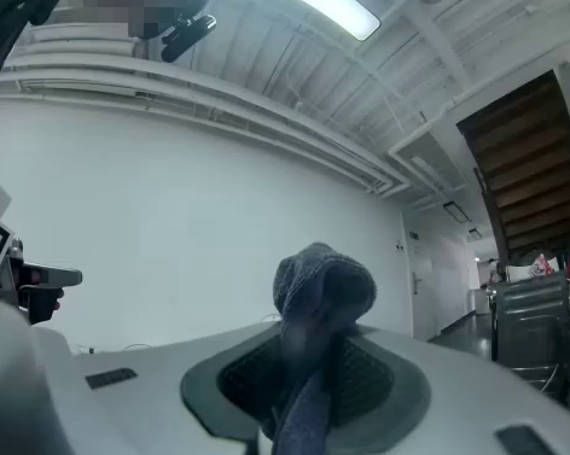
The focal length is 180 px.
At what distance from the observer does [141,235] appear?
111.4 cm

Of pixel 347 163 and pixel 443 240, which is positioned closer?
pixel 347 163

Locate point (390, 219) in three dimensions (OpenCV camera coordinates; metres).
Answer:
(1.563, -0.135, 2.428)

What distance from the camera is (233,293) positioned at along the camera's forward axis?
126.5 cm

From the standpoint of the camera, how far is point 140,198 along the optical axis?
1.176 m

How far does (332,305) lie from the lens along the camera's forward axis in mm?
89

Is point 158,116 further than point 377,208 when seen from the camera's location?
No

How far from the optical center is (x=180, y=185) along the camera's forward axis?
133.7 centimetres

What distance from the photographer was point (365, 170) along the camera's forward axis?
1.945m

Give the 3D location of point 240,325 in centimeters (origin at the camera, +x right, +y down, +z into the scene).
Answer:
(-32.9, 70.0, 120.7)

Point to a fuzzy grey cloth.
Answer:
[324,280]

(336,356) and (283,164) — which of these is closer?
(336,356)

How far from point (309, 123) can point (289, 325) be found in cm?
166.9

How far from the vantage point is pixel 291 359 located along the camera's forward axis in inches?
3.35

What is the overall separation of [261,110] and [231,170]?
658 millimetres

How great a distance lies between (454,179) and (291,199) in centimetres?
264.1

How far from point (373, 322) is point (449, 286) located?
278.4 cm

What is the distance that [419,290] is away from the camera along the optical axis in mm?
2275
